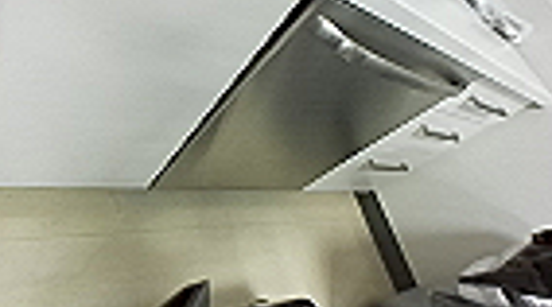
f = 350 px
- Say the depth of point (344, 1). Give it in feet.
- roughly 1.8 feet
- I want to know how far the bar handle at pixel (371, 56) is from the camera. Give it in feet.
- roughly 2.0 feet
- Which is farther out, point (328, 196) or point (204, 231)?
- point (328, 196)
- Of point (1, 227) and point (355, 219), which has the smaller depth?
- point (1, 227)
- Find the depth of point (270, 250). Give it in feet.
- roughly 4.3 feet
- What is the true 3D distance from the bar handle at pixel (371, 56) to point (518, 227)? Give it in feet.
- roughly 3.5 feet
